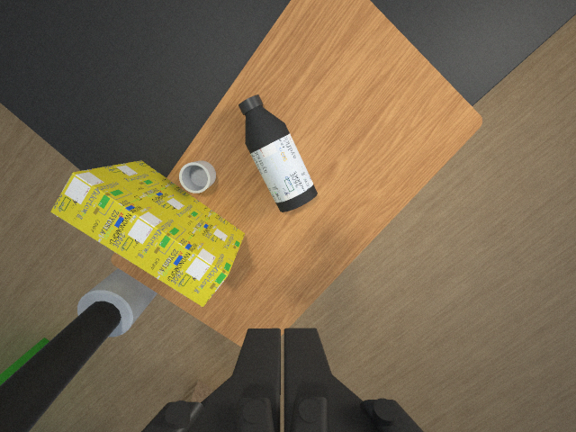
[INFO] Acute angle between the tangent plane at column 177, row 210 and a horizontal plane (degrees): 90
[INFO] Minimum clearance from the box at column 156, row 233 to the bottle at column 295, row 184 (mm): 72
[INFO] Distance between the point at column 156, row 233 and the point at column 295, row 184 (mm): 174
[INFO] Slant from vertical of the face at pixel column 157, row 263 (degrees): 90
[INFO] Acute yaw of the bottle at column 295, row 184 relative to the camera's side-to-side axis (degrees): 64
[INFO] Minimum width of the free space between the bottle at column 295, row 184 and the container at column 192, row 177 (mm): 61
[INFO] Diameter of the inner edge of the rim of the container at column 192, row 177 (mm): 35
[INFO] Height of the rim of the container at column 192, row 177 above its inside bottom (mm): 31
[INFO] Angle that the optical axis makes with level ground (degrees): 74
